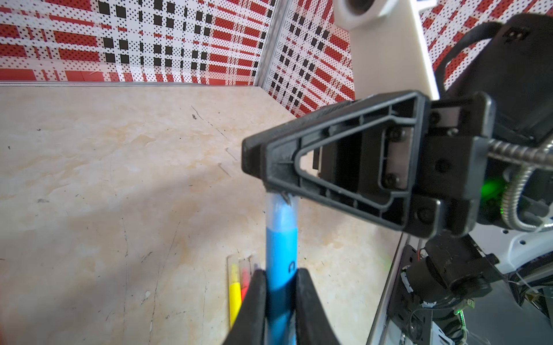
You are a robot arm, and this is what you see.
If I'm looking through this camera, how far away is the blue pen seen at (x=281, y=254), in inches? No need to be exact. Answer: 3 in
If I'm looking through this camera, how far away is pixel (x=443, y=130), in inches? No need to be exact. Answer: 4 in
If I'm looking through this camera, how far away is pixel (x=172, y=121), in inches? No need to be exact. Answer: 18 in
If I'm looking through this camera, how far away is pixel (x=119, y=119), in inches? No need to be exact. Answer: 16 in
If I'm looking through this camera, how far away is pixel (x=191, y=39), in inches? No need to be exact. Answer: 23 in
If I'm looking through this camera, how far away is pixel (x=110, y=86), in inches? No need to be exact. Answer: 18 in
